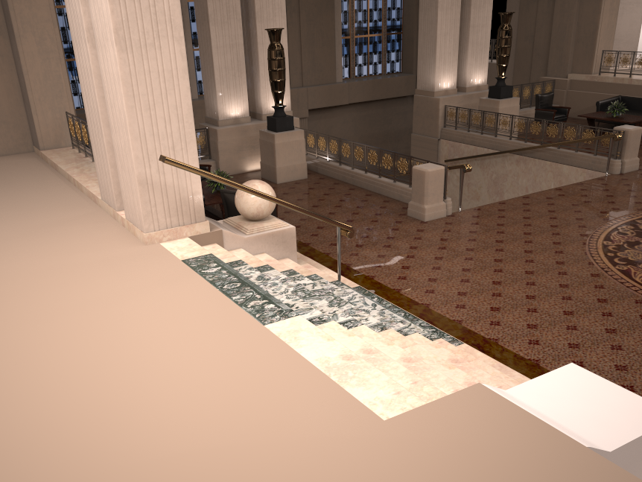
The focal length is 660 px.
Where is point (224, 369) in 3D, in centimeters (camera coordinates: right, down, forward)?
(-67, 88, 446)

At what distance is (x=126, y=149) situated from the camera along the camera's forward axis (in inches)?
271

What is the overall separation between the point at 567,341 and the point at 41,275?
528 centimetres

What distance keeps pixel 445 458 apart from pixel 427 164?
7.75 metres

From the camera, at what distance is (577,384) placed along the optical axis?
14.5 feet

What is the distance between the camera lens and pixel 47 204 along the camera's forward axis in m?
8.74

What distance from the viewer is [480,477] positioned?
331 cm

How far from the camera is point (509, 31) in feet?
51.7

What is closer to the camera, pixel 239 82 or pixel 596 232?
pixel 596 232

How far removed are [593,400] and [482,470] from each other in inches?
50.2

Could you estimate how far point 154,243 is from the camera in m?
7.05

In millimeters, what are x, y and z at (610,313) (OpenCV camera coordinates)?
(3187, 800, 7269)

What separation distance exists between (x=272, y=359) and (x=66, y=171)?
670cm

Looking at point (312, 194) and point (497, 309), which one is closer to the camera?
point (497, 309)

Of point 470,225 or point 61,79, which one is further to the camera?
point 61,79

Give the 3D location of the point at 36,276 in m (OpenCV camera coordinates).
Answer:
(-2.74, 0.34, 6.28)

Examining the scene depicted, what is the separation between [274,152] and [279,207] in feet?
6.04

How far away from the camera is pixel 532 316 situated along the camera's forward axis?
725 cm

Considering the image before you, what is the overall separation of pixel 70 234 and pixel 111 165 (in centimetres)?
93

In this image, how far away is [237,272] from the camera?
618 centimetres

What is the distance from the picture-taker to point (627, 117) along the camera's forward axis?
52.9ft

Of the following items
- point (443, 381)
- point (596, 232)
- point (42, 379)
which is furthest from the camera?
point (596, 232)

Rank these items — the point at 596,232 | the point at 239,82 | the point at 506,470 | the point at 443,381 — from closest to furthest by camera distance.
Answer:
the point at 506,470, the point at 443,381, the point at 596,232, the point at 239,82
